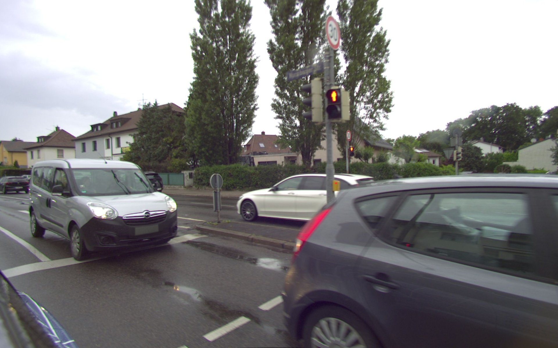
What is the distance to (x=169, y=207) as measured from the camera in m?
5.78

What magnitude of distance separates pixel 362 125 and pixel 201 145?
1138cm

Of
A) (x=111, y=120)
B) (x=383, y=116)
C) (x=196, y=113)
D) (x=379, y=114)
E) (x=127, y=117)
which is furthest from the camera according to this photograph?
(x=111, y=120)

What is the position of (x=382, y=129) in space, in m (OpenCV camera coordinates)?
(6.74, -2.67, 18.22)

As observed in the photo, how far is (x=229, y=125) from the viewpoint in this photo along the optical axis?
70.5 ft

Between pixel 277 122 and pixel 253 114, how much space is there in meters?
1.93

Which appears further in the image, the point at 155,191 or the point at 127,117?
the point at 127,117

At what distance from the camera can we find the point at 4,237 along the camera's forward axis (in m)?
6.91

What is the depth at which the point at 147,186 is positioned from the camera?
644cm

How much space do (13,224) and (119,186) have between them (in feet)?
16.8

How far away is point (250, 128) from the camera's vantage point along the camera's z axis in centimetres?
2095

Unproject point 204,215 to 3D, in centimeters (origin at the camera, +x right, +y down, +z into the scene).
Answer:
(-246, 146, 1017)

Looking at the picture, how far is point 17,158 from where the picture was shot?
69.6 m

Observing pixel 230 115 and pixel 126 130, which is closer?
pixel 230 115

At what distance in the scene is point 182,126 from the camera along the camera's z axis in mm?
24888

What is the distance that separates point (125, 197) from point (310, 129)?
1380 centimetres

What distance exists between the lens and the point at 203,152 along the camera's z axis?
2112 cm

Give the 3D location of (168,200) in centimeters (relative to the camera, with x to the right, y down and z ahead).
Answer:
(-219, 55, 601)

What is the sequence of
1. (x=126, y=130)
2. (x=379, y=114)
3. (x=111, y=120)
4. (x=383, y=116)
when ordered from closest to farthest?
(x=379, y=114), (x=383, y=116), (x=126, y=130), (x=111, y=120)

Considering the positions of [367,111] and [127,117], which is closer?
[367,111]

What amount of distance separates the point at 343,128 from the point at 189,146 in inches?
447

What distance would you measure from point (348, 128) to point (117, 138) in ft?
108

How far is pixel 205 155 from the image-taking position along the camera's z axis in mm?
21258
